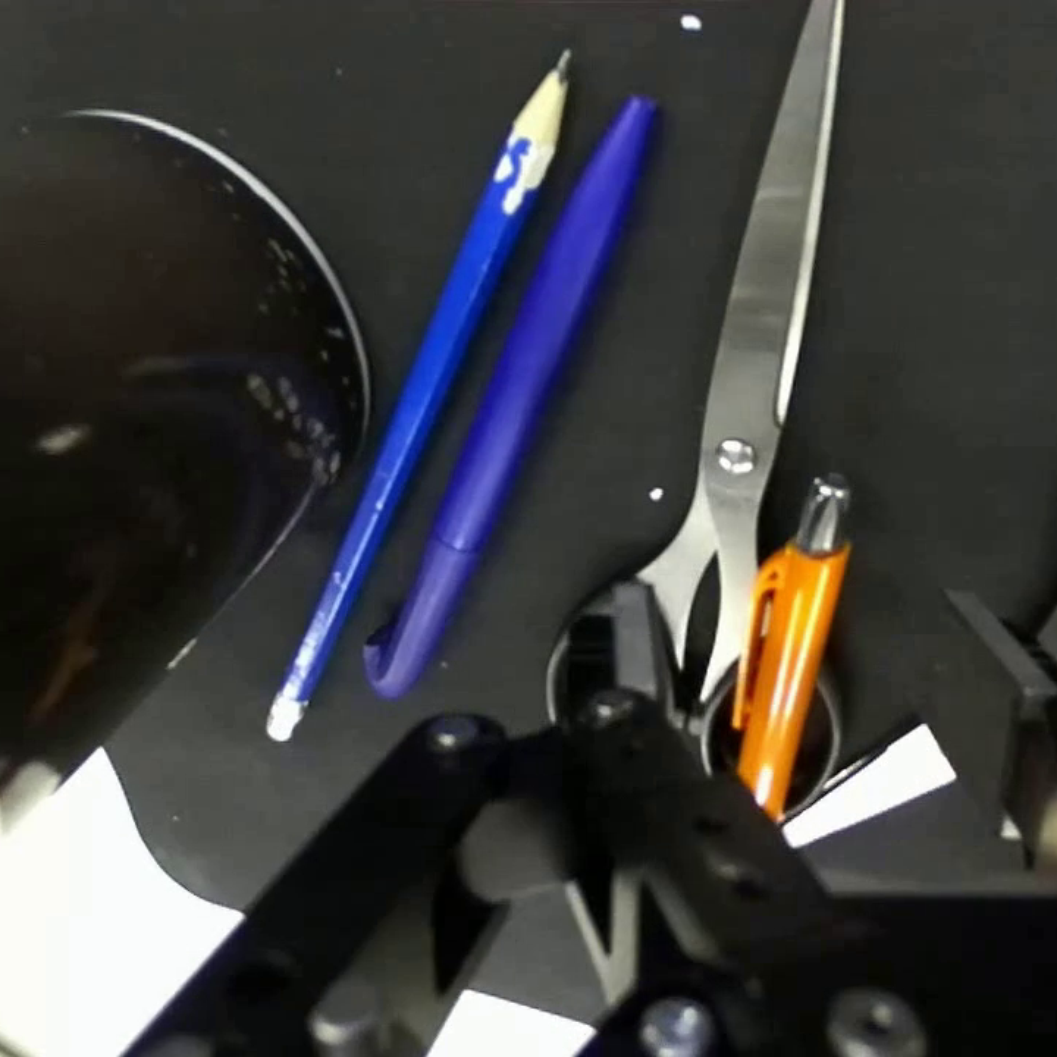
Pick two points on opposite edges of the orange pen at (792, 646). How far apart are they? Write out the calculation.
Physical size ≈ 1.5 cm
Edges: (748, 636), (826, 654)
Size in pixels = √((826 - 748)² + (654 - 636)²) = 80 px
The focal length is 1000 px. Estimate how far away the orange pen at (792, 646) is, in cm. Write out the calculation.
Depth = focal length × physical size / size in pixels = 1000 × 1.5 / 80 = 18.8 cm
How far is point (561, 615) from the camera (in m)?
0.209
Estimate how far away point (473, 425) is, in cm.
18.2
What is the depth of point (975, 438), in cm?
16.0
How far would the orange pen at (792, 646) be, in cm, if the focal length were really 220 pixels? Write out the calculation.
Depth = focal length × physical size / size in pixels = 220 × 1.5 / 80 = 4.1 cm
